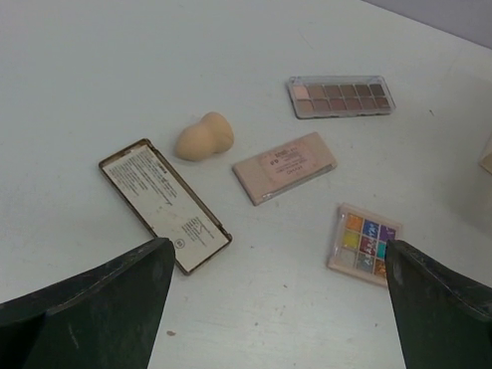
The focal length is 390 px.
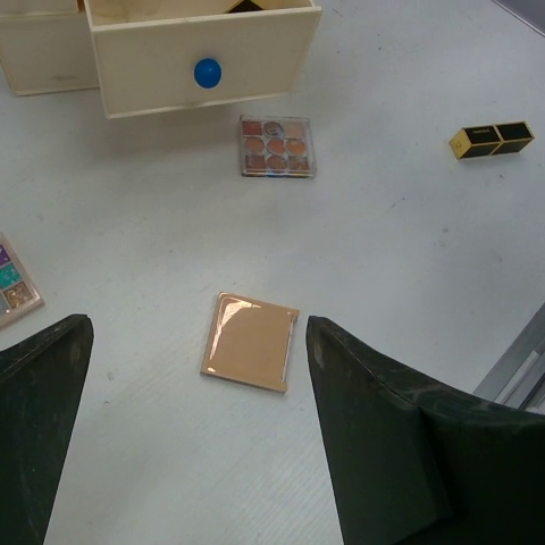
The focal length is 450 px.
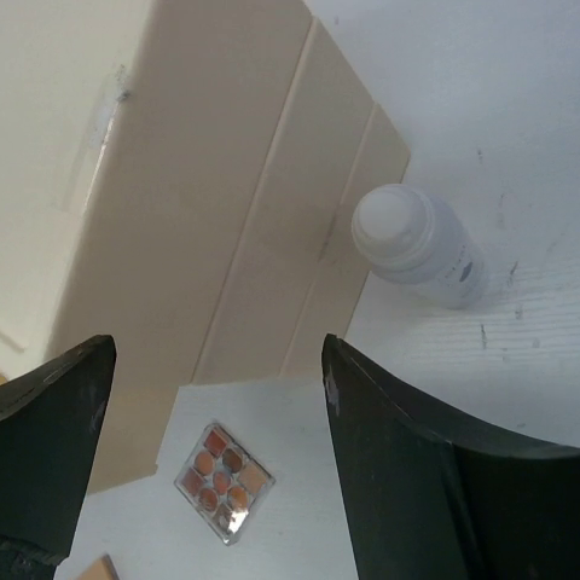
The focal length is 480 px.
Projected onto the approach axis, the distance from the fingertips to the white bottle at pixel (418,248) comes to two inches.
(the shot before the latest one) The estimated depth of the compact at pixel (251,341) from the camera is fourteen inches.
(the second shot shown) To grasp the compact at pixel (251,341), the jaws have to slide right.
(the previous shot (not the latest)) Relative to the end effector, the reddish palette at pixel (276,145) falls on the right.
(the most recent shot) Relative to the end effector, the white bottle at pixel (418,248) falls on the right.
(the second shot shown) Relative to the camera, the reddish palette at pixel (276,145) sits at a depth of seventeen inches.
